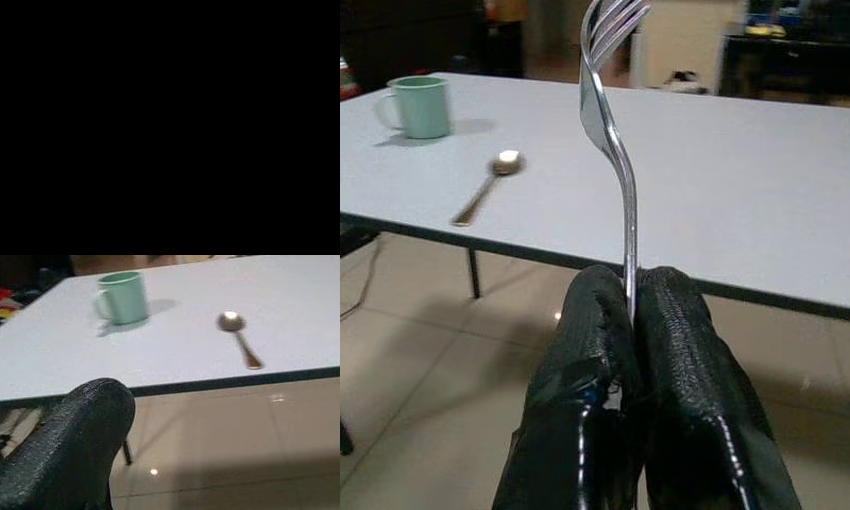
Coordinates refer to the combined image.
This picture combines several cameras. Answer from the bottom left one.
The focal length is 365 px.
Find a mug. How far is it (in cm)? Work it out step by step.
Pixel: (122, 298)
Edges: (96, 302), (144, 295)
Size in pixels = sqrt((144 - 96)^2 + (302 - 295)^2) = 49 px
Actual size: about 8.1 cm
Distance from the camera = focal length * actual size / size in pixels = 365 * 8.1 / 49 = 60.3 cm
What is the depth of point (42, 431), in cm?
7.2
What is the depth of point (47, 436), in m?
0.07
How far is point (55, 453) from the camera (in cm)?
6.5
